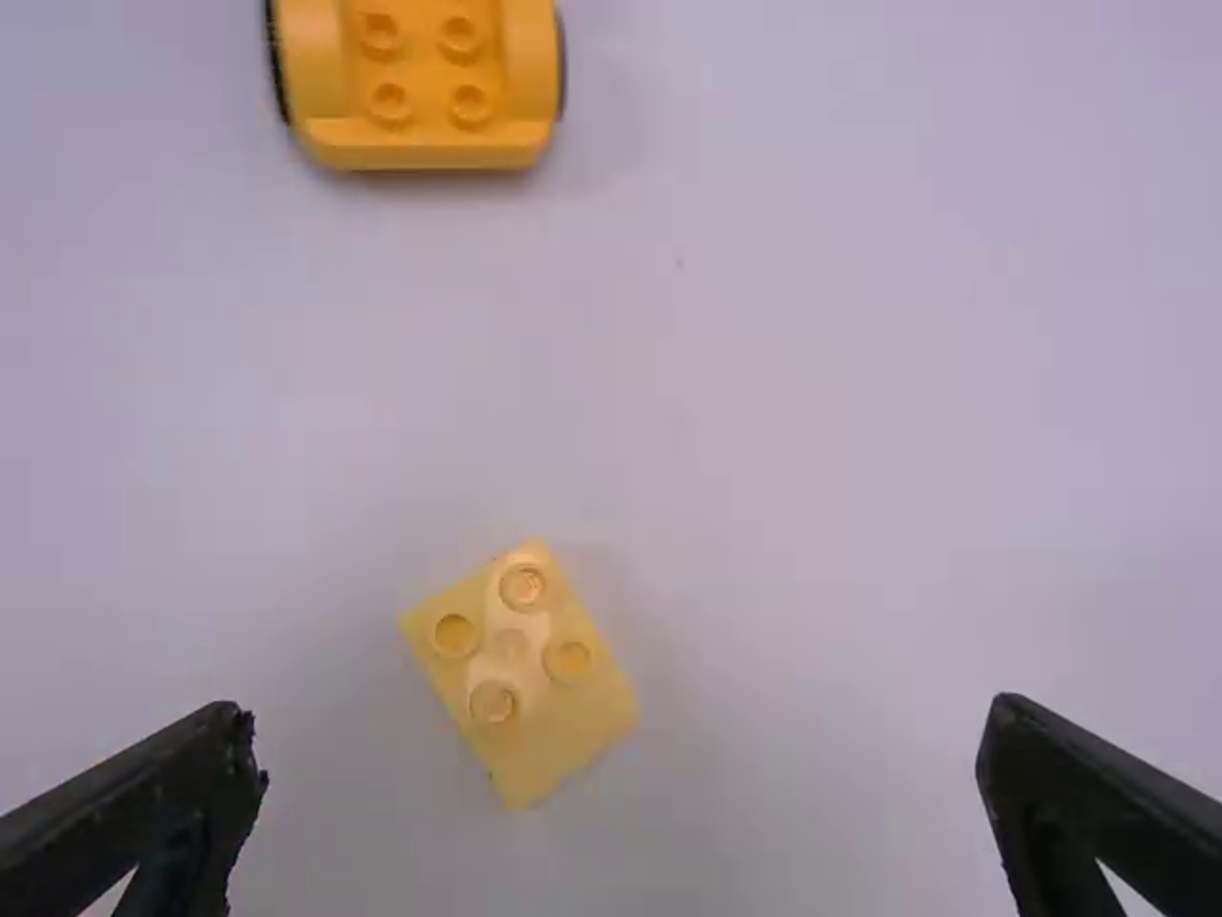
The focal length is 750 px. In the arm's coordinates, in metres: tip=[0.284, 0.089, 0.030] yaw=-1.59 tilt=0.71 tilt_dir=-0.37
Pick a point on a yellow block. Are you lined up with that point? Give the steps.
Yellow block: pixel (520, 669)
Where the gripper would land if lowered vertically: (544, 704)
Error right in the picture ~ -0.004 m
Error up in the picture ~ 0.007 m
Picture right, in the arm's axes = (cos(yaw), sin(yaw)) = (cos(-1.59), sin(-1.59)) = (-0.019, -1.000)
Picture up, in the arm's axes = (-sin(yaw), cos(yaw)) = (1.000, -0.019)
Move = error right * picture right + error up * picture up = -0.004 * (-0.019, -1.000) + 0.007 * (1.000, -0.019) = (0.007, 0.004) m
New position = tip + move = (0.284, 0.089) + (0.007, 0.004) = (0.291, 0.093) m
Length of the move = sqrt(0.007**2 + 0.004**2) = 0.008 m
Lined up (within 0.02 m)? 0.008 < 0.02, so yes
